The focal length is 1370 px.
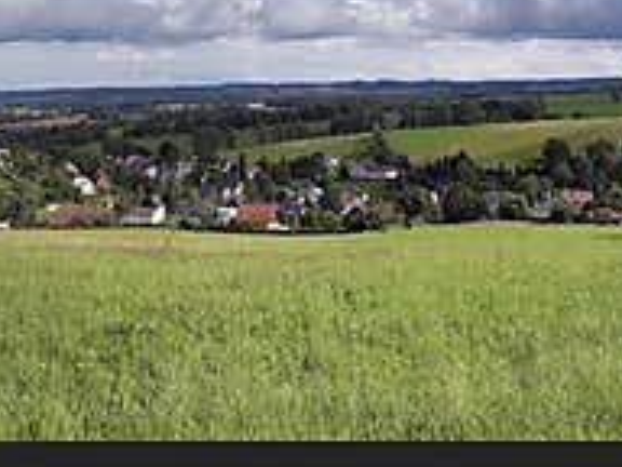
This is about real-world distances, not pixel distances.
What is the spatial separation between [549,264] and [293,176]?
5435 centimetres

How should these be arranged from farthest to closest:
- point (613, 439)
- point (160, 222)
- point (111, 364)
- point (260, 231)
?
point (160, 222), point (260, 231), point (111, 364), point (613, 439)

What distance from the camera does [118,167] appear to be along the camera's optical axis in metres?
58.8

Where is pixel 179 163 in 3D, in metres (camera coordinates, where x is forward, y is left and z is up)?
(72.14, 6.80, 3.66)

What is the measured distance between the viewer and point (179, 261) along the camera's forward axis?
1189 centimetres

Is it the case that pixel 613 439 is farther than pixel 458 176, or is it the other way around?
pixel 458 176

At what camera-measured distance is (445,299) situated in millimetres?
10243

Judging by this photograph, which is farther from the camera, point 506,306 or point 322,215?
point 322,215

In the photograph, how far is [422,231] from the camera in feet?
83.4

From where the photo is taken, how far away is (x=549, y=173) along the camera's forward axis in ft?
258

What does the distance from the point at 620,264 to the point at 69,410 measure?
583 cm

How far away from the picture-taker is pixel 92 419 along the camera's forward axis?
8023 mm

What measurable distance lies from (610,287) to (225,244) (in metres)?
4.94

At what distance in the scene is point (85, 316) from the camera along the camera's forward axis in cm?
958

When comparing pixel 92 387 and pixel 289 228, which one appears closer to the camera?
pixel 92 387

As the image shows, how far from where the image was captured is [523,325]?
949 centimetres

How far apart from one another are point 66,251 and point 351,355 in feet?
15.5

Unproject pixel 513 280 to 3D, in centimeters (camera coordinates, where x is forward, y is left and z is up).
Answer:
(1098, -165, -38)

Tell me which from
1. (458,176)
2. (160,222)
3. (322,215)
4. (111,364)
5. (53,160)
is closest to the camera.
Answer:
(111,364)

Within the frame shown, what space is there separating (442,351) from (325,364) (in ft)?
2.61

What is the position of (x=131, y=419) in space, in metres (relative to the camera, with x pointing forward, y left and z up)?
(7.95, 1.03, -1.07)

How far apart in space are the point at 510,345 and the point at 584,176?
231ft

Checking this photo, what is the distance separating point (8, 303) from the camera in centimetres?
1002
